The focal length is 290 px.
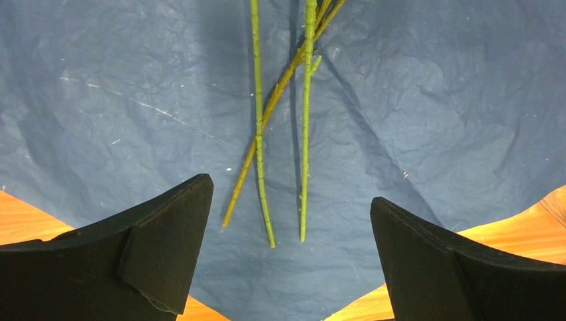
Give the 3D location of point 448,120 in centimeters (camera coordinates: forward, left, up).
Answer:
(25.8, -14.5, 3.9)

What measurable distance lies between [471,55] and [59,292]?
28.6 cm

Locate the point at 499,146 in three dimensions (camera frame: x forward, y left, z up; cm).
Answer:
(27.0, -20.0, 1.6)

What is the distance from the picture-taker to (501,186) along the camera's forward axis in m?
0.290

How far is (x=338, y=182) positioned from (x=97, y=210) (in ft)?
0.736

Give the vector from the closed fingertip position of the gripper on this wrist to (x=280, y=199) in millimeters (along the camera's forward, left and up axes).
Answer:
(132, 7, -17)

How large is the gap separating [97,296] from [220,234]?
231 millimetres

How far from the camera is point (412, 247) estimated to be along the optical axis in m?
0.097

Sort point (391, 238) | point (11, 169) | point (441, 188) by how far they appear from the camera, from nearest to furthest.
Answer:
point (391, 238) → point (11, 169) → point (441, 188)

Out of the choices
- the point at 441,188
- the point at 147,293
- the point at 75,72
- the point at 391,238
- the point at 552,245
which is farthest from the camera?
the point at 552,245

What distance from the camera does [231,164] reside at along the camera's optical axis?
258 mm

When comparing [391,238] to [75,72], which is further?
[75,72]

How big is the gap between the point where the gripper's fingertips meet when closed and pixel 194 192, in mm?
46

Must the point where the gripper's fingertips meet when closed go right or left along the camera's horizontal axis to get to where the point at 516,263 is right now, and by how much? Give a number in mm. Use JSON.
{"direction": "right", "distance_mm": 52}

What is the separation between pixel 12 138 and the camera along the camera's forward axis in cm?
22.3

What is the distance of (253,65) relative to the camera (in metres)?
0.223

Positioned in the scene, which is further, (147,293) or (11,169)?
(11,169)

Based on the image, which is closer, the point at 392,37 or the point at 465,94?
the point at 392,37

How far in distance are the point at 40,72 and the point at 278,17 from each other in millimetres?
177

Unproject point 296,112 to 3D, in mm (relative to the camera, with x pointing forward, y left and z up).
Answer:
(244, -7, 44)

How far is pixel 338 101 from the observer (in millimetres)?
244

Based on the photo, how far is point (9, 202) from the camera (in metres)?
0.246

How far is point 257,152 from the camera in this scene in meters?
0.245

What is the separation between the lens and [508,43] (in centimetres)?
23.0

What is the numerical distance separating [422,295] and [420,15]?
0.209 metres

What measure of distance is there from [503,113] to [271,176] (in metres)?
0.216

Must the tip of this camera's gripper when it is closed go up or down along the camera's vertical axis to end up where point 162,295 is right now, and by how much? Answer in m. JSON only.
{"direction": "down", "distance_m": 0.027}
